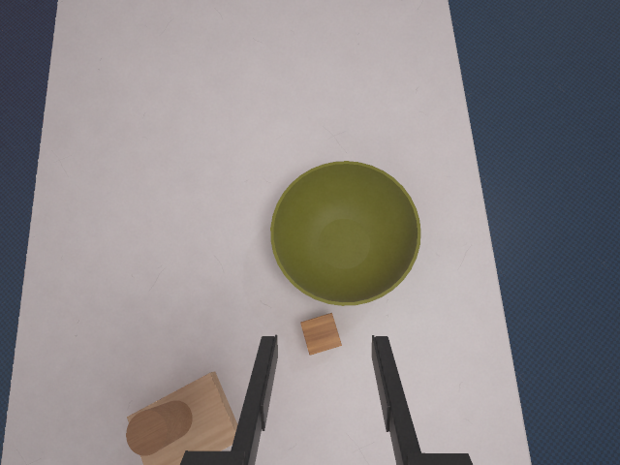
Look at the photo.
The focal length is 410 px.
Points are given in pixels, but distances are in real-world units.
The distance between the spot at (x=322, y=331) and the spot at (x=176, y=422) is 14.5 centimetres.
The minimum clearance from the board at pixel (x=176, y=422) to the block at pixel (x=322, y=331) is 9.2 centimetres.
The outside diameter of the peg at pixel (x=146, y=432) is 3.3 centimetres.
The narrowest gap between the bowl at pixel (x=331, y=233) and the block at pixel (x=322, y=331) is 1.1 centimetres.
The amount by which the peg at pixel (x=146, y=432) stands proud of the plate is 5.9 centimetres.
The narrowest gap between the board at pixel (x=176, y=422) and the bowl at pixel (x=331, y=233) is 11.8 centimetres.
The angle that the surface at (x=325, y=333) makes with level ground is 0°.
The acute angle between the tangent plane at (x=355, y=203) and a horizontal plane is 40°.
